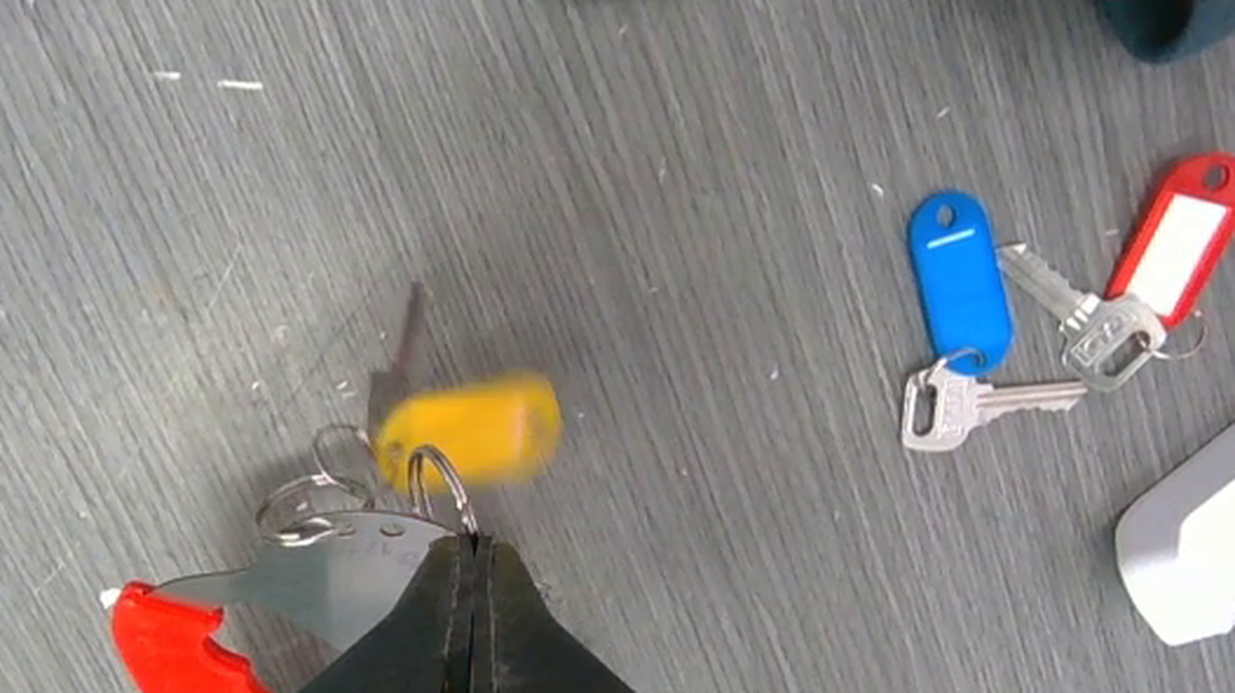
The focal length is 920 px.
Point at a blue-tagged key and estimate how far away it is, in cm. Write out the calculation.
Position in the image: (954, 256)
Edges: (941, 192), (980, 373)
Size in the image = √((980 - 941)² + (373 - 192)²) = 185 px
Actual size ≈ 4.9 cm
Distance = focal length × actual size / size in the image = 920 × 4.9 / 185 = 24.4 cm
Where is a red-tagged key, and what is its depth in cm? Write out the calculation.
Position in the image: (1198, 204)
Edges: (1146, 213), (1222, 254)
Size in the image = √((1222 - 1146)² + (254 - 213)²) = 86 px
Actual size ≈ 2.3 cm
Distance = focal length × actual size / size in the image = 920 × 2.3 / 86 = 24.6 cm
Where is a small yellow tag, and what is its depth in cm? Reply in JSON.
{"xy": [495, 427], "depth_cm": 20.7}
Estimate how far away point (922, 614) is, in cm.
26.3
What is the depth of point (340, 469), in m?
0.24
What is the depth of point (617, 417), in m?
0.25
